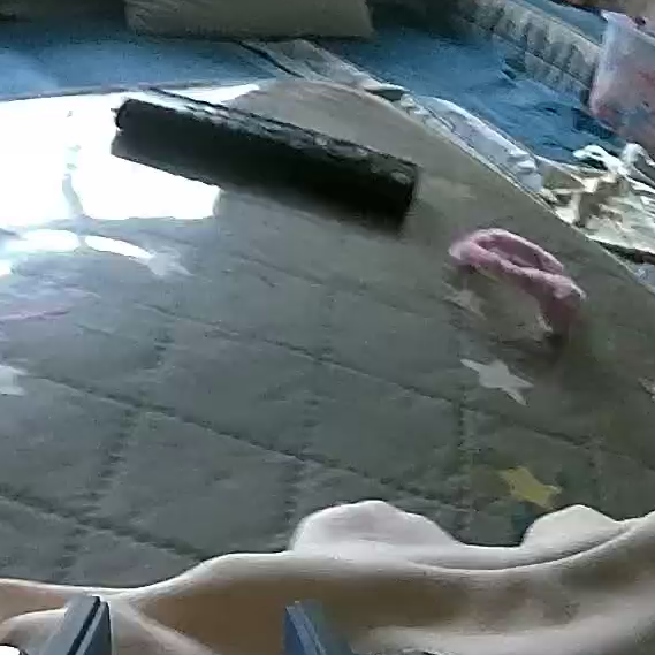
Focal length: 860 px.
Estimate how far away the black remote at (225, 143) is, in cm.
45.5
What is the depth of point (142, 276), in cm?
34.5
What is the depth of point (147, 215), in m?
0.382
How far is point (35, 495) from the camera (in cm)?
24.9
